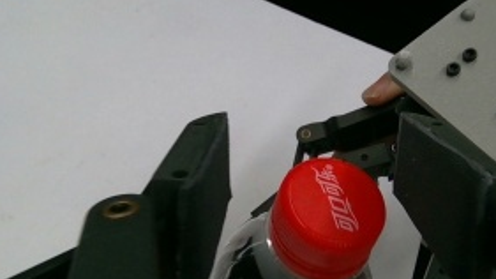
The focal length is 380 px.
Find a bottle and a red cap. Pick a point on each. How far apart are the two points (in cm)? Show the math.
Bottle: pixel (292, 274), depth ≈ 11.1 cm
Red cap: pixel (327, 216), depth ≈ 10.2 cm
Offset in the image plane ≈ 2.1 cm
Depth offset = 11.1 − 10.2 = 0.9 cm
Total distance = √(offset in the image plane² + depth offset²) = √(2.1² + 0.9²) = 2.3 cm
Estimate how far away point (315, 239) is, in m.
0.098
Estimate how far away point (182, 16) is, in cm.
45.9
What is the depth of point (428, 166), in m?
0.088
